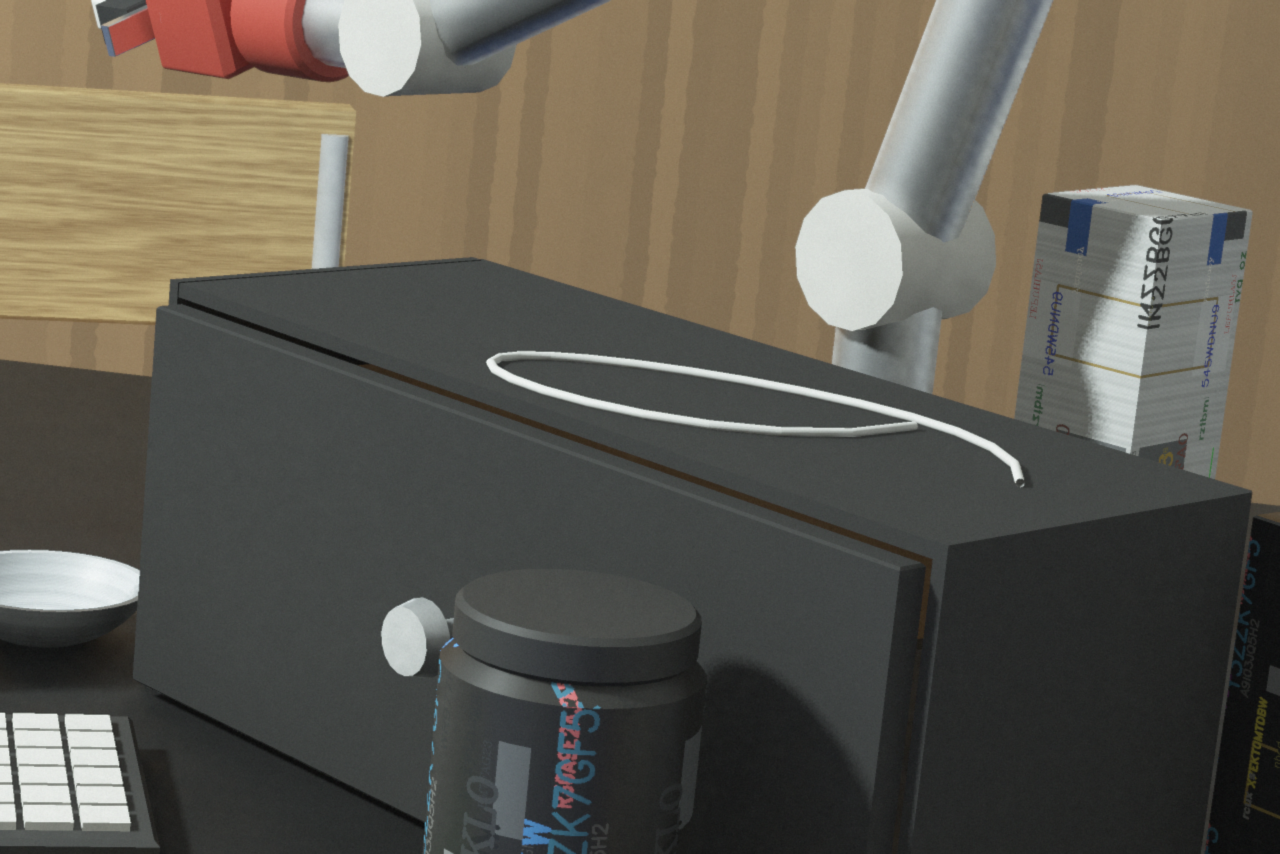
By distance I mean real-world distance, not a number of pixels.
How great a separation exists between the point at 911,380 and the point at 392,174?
2.965 meters

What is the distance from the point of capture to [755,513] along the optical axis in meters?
1.040

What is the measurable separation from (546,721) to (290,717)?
27.2 cm

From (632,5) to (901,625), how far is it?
11.337 feet

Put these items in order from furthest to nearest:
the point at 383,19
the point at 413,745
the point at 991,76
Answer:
the point at 383,19 > the point at 991,76 > the point at 413,745

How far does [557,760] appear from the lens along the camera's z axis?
0.972 metres

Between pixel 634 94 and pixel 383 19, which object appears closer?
pixel 383 19

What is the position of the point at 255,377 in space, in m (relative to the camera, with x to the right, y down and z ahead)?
(-0.142, -0.018, 1.217)

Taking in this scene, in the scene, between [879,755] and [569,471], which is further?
[569,471]

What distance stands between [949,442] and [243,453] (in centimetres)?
27.2

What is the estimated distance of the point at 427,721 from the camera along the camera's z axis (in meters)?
1.163

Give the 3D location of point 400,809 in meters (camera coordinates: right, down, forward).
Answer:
(-0.086, 0.137, 1.179)

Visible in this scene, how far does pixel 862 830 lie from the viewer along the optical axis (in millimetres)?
1014

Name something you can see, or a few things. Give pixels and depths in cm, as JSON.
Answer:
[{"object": "bowl", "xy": [63, 597], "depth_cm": 138.9}]

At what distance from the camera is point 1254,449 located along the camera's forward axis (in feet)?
15.712

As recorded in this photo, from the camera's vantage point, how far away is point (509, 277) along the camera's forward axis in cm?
134.2

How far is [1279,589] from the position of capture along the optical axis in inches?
43.68

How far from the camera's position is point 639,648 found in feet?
3.192
